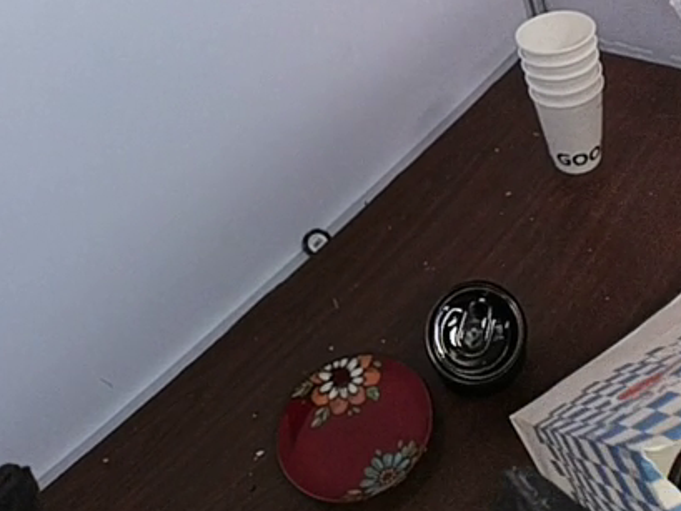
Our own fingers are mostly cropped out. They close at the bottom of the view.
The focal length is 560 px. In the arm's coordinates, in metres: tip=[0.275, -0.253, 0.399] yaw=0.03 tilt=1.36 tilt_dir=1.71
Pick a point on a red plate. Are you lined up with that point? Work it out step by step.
Red plate: pixel (355, 425)
Where the gripper would land if it went straight down: below the image
Offset right in the image ≈ -0.088 m
Offset up in the image ≈ 0.239 m
Image right, in the arm's axes = (cos(yaw), sin(yaw)) = (cos(0.03), sin(0.03)) = (1.000, 0.030)
Image up, in the arm's axes = (-sin(yaw), cos(yaw)) = (-0.030, 1.000)
Move = offset right · image right + offset up · image up = -0.088 · (1.000, 0.030) + 0.239 · (-0.030, 1.000) = (-0.095, 0.236) m
Target = tip + move = (0.275, -0.253) + (-0.095, 0.236) = (0.180, -0.017) m
Distance to move = √((-0.095)² + 0.236²) = 0.254 m
Lined up (within 0.02 m)? 0.254 ≥ 0.02, so no
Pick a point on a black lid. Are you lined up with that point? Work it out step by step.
Black lid: pixel (477, 325)
Where the gripper would land if it went straight down: below the image
Offset right in the image ≈ 0.050 m
Offset up in the image ≈ 0.259 m
Image right, in the arm's axes = (cos(yaw), sin(yaw)) = (cos(0.03), sin(0.03)) = (1.000, 0.030)
Image up, in the arm's axes = (-sin(yaw), cos(yaw)) = (-0.030, 1.000)
Move = offset right · image right + offset up · image up = 0.050 · (1.000, 0.030) + 0.259 · (-0.030, 1.000) = (0.042, 0.261) m
Target = tip + move = (0.275, -0.253) + (0.042, 0.261) = (0.317, 0.008) m
Distance to move = √(0.042² + 0.261²) = 0.264 m
Lined up (within 0.02 m)? 0.264 ≥ 0.02, so no
